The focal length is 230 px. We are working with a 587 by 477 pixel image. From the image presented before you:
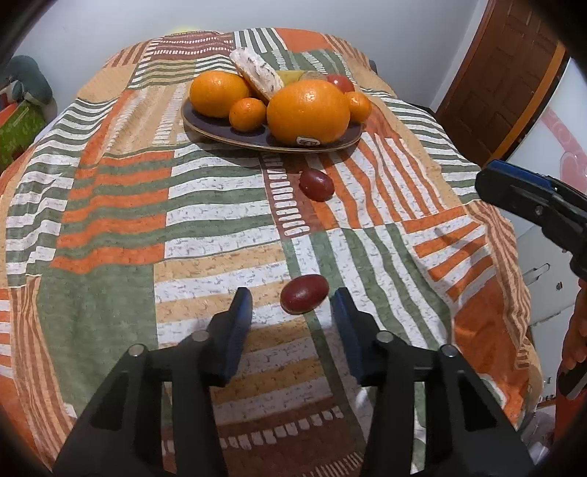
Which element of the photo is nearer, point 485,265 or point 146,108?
point 485,265

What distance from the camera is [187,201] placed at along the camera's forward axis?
0.148 metres

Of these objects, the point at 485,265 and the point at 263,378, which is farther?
the point at 485,265

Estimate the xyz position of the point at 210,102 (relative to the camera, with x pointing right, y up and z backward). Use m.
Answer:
(-0.076, 0.121, -0.168)

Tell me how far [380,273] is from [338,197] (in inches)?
2.65

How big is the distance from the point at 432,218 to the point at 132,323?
0.259 m

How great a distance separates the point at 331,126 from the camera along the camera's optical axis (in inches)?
5.98

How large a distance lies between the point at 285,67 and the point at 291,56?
0.204ft

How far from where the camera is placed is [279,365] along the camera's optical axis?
0.105m

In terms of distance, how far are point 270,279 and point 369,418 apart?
10.4 centimetres

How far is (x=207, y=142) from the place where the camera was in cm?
18.1

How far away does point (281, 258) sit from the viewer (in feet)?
0.456

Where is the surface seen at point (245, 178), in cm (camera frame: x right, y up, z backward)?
(-3.8, 4.5, -16.9)

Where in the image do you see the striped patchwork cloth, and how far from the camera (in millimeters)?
(220, 205), 152 millimeters

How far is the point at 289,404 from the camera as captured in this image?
0.093 metres

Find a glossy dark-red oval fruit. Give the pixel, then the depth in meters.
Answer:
[303,294], 0.117 meters

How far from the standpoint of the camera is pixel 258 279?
0.428 ft

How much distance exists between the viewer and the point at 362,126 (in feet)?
0.732

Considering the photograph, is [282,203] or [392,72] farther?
[392,72]
